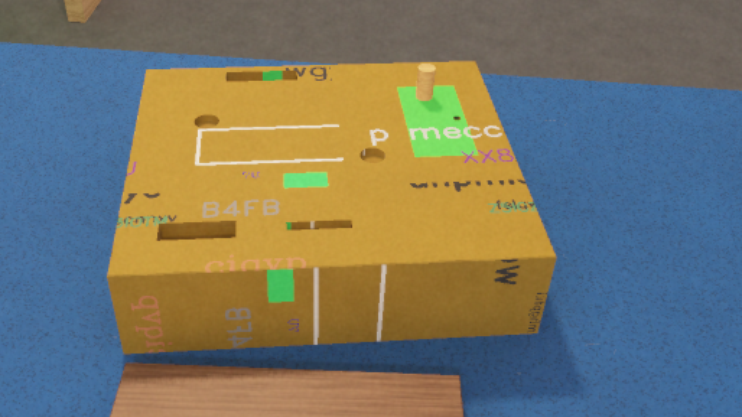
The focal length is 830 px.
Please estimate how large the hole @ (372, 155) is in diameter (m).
0.012 m
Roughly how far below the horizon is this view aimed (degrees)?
40°
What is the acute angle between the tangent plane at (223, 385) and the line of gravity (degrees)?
90°
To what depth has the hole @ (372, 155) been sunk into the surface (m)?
0.004 m
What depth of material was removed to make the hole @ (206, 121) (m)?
0.004 m
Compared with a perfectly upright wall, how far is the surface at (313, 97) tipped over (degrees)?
90°
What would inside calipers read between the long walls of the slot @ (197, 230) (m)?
0.011 m
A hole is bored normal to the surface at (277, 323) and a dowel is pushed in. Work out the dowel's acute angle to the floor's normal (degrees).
90°
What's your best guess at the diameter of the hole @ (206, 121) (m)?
0.012 m
